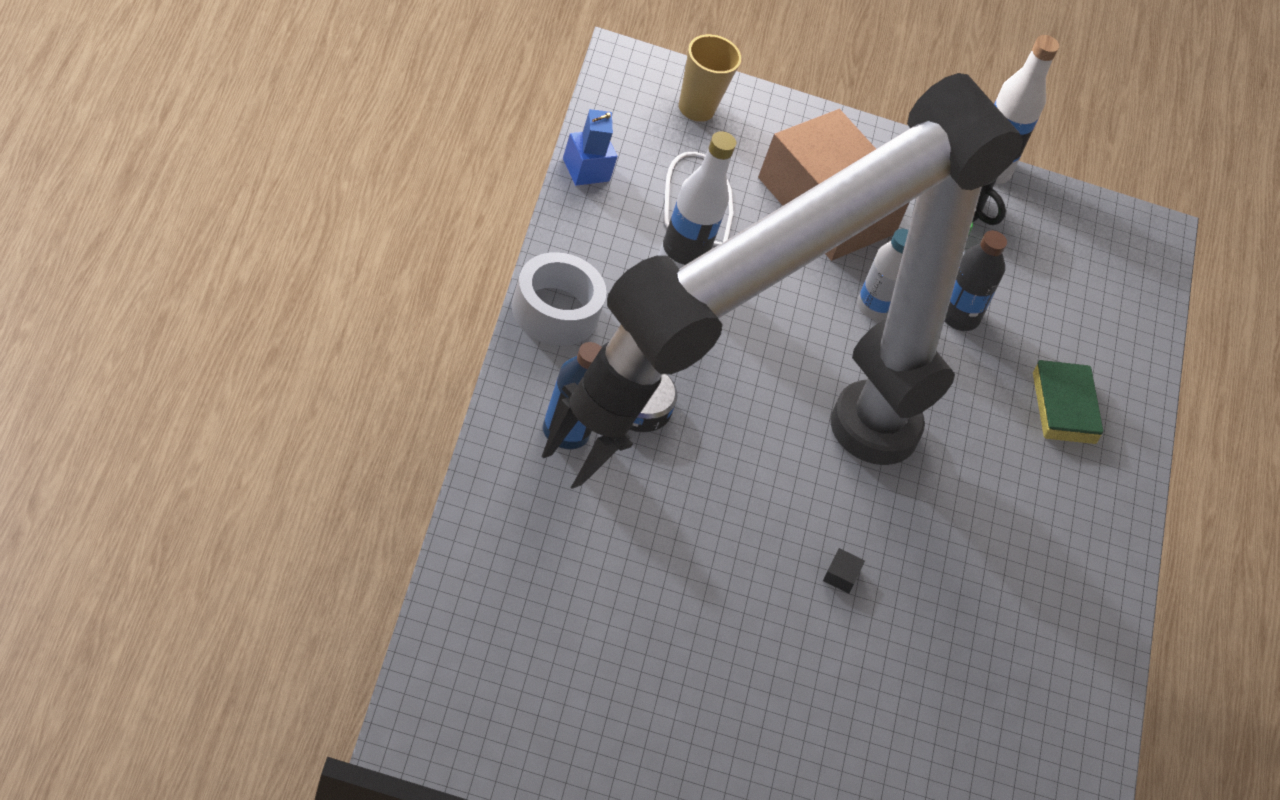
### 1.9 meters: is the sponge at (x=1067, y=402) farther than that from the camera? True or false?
True

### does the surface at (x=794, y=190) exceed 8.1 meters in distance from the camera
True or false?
False

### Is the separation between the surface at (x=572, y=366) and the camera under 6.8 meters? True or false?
True

